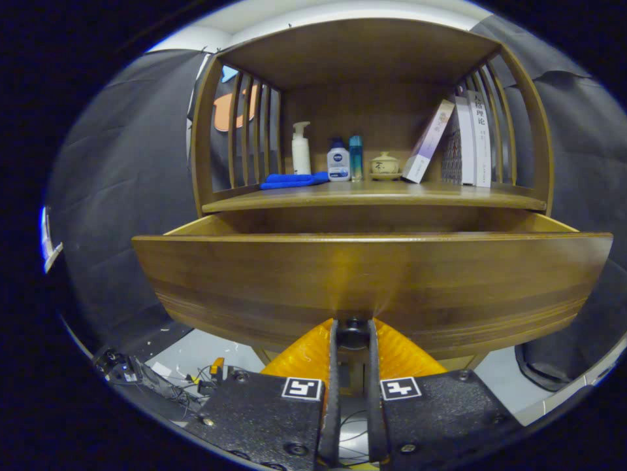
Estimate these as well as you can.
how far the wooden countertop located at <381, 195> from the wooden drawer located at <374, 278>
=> 5.7in
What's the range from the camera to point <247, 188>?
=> 17.7in
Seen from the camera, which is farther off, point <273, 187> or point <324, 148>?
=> Point <324, 148>
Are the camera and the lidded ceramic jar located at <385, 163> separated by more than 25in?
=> Nope
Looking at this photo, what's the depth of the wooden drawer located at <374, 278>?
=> 5.0in
